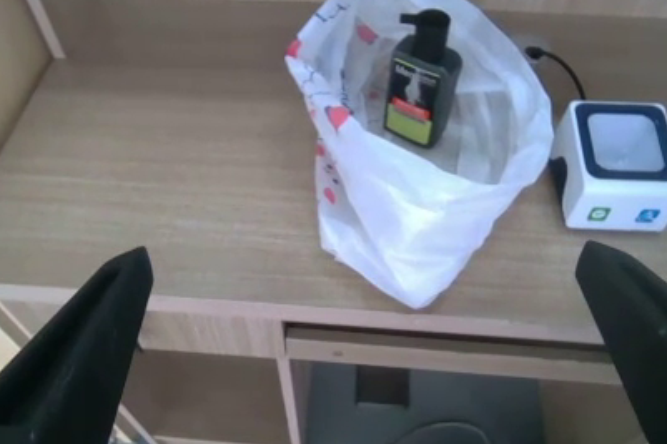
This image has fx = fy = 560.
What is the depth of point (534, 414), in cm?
112.2
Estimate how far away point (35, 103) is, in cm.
61.8
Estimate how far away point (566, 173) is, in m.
0.511
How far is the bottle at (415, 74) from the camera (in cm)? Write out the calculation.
Real size ≈ 6.2 cm
Opposite edges: (391, 70), (456, 83)
Apparent size = sqrt((456 - 391)^2 + (83 - 70)^2) = 66 px
Depth = focal length * real size / apparent size = 560 * 6.2 / 66 = 52.6 cm
